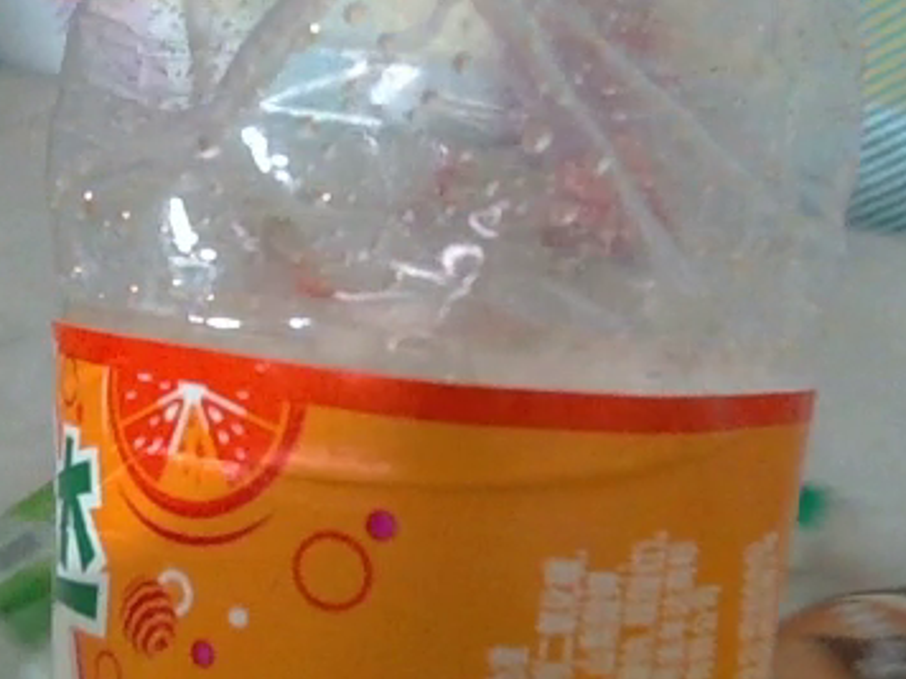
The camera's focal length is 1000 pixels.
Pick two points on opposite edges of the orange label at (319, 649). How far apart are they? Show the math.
True size ≈ 4.5 cm
Endpoints: (54, 647), (767, 653)
Size in pixels = sqrt((767 - 54)^2 + (653 - 647)^2) = 713 px
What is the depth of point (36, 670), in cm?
49.0
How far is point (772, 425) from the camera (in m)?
0.06
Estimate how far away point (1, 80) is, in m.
0.82
